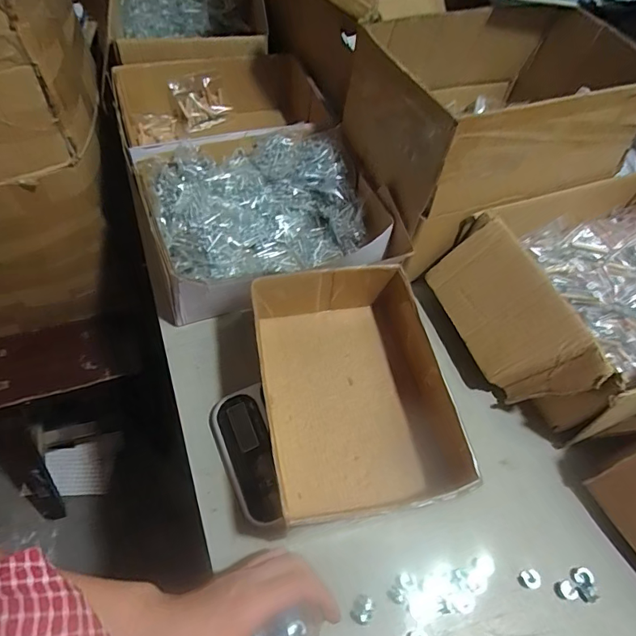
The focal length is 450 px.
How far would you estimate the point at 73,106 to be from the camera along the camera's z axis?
0.643m

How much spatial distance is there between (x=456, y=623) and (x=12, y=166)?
754 millimetres

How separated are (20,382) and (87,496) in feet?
1.730

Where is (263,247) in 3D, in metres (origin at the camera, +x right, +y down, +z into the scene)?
(-0.076, -0.099, 0.626)

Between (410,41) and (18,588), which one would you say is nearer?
(18,588)

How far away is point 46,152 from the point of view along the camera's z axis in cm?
62.2

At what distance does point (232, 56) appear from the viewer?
724mm

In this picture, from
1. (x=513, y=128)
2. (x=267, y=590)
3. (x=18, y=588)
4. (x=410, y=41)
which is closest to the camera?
(x=18, y=588)

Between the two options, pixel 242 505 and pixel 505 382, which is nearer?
pixel 242 505

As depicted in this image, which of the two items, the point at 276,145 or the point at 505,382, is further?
the point at 276,145

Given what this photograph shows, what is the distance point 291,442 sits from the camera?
0.452m

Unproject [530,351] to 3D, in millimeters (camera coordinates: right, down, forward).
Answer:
(232, 36, 489)

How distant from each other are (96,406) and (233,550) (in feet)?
2.754

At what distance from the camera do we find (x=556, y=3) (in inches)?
23.35

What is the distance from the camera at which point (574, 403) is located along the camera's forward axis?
0.492m

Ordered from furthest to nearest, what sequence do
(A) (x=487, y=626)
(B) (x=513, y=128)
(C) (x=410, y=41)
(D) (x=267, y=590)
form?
(C) (x=410, y=41), (B) (x=513, y=128), (A) (x=487, y=626), (D) (x=267, y=590)

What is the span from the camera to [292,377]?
0.495 metres

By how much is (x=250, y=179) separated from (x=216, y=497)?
393 mm

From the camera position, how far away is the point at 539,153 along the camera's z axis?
51.3 centimetres

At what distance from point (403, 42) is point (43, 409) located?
42.73 inches

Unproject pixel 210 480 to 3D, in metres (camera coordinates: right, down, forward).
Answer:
(-0.111, 0.169, 0.465)

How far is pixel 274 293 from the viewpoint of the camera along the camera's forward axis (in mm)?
502

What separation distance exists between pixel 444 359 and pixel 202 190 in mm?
368
